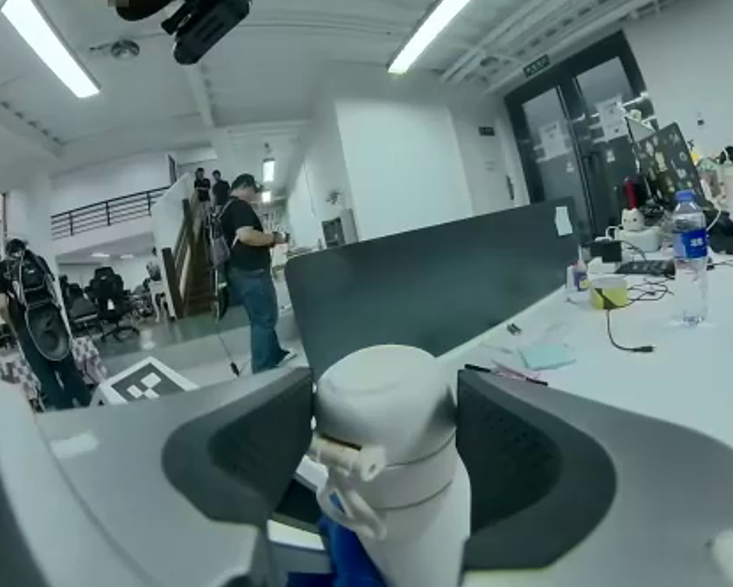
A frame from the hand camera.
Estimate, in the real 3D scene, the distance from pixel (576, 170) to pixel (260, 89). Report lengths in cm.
394.5cm
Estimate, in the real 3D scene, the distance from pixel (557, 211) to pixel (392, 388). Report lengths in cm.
74.0cm
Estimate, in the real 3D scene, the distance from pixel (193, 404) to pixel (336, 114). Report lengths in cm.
276.0cm
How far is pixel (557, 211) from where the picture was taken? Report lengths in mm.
594mm
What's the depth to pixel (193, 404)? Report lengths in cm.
7.6cm
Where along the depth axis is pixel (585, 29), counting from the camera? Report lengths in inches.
53.3in
